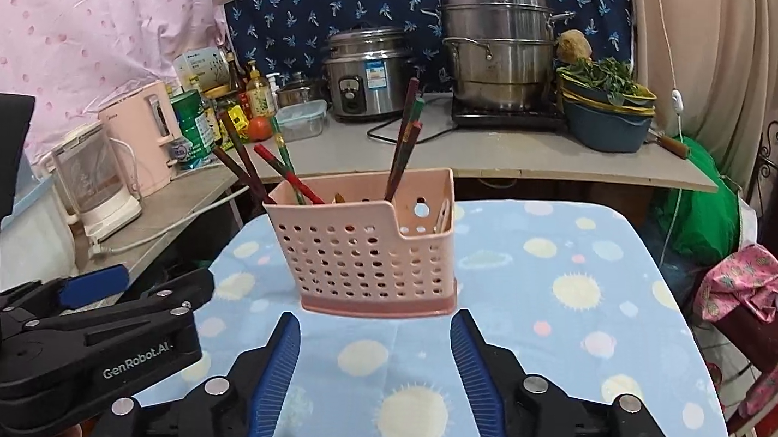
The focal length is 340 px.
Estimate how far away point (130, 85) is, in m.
0.699
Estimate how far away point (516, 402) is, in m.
0.070
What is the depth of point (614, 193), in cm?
59.2
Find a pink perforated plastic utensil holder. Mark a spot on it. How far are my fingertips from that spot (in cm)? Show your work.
Where the fingertips would meet: at (378, 329), depth ≈ 12.9 cm
Pink perforated plastic utensil holder: at (365, 255), depth ≈ 32.7 cm
Forward = object depth − fingertip depth = 32.7 − 12.9 = 19.8 cm
Right of the fingertips ≈ -1.1 cm
Down from the fingertips ≈ -1.8 cm
Total distance = √(forward² + right² + down²) = √(19.8² + (-1.1)² + (-1.8)²) = 19.9 cm
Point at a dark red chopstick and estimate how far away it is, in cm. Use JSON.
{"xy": [289, 176], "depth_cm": 30.3}
